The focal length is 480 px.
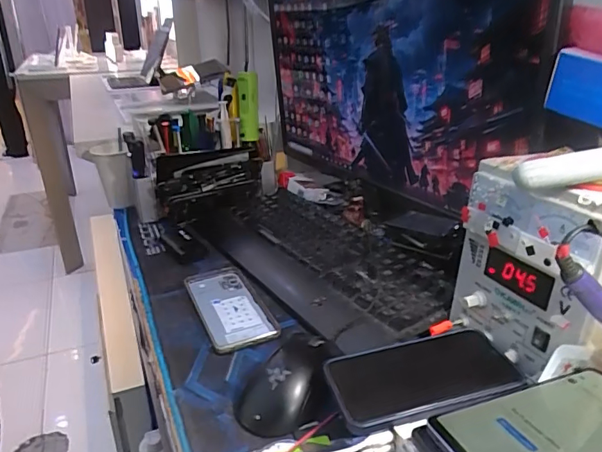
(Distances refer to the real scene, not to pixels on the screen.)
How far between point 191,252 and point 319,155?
0.341 metres

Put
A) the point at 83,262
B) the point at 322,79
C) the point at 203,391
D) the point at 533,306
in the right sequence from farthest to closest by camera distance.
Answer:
1. the point at 83,262
2. the point at 322,79
3. the point at 203,391
4. the point at 533,306

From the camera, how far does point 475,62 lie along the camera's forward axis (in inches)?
22.22

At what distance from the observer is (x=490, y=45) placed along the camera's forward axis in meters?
0.538

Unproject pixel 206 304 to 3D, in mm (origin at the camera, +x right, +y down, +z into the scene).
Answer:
(-119, 100, 604)

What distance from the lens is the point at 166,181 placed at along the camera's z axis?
0.795 metres

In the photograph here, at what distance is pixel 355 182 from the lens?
81.1 centimetres

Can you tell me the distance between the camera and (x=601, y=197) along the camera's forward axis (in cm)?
35.9

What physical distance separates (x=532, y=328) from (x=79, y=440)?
74.97 inches

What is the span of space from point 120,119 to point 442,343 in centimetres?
98.6

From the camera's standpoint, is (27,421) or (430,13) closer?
(430,13)

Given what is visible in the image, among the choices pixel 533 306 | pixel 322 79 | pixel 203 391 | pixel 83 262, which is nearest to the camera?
pixel 533 306

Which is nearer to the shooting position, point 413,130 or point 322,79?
point 413,130

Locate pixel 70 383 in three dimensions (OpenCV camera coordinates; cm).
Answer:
(-89.4, 61.2, 185.3)

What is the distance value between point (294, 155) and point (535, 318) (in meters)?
0.694

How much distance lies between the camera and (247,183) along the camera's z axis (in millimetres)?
861

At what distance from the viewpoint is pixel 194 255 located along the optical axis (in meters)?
0.724

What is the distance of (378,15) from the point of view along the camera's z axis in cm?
67.7

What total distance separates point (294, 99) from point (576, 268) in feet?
2.404

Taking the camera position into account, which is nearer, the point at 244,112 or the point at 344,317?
the point at 344,317

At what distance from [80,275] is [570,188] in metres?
2.486

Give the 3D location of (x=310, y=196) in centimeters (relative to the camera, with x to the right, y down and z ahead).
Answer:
(1.7, -5.5, 87.9)

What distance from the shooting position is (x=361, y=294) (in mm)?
567
